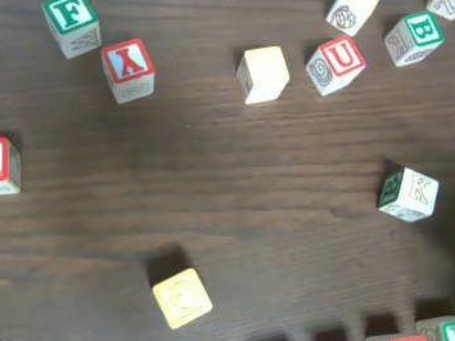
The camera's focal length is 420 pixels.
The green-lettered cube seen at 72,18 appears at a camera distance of 29.7 cm.
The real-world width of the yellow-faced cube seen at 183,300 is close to 3.0 cm.
